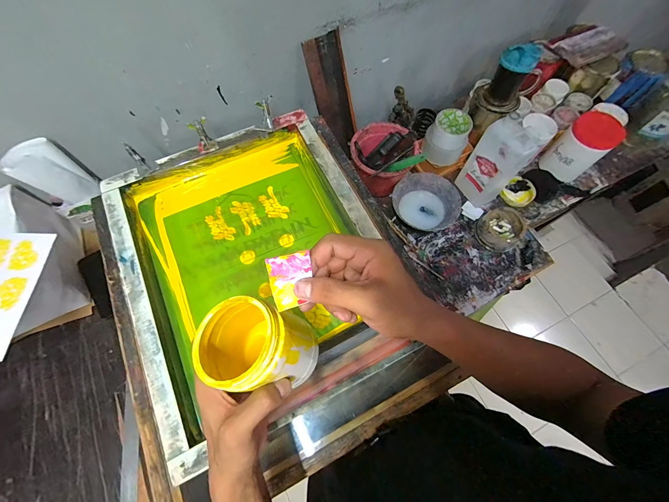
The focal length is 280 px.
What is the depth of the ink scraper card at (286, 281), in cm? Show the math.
Opposite edges: (285, 255), (297, 307)
Real size ≈ 4.5 cm
Apparent size = √((297 - 285)² + (307 - 255)²) = 53 px
Distance from the camera = focal length · real size / apparent size = 280 · 4.5 / 53 = 23.8 cm
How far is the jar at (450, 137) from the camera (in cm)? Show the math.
Opposite edges: (462, 110), (432, 164)
Real size ≈ 15.2 cm
Apparent size = √((462 - 432)² + (164 - 110)²) = 62 px
Distance from the camera = focal length · real size / apparent size = 280 · 15.2 / 62 = 68.6 cm
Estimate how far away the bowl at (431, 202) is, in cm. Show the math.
Opposite edges: (392, 203), (462, 203)
Real size ≈ 17.3 cm
Apparent size = 462 - 392 = 70 px
Distance from the camera = focal length · real size / apparent size = 280 · 17.3 / 70 = 69.2 cm
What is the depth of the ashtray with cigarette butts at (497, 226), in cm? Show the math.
Opposite edges: (481, 244), (520, 212)
Real size ≈ 11.8 cm
Apparent size = √((520 - 481)² + (244 - 212)²) = 50 px
Distance from the camera = focal length · real size / apparent size = 280 · 11.8 / 50 = 66.1 cm
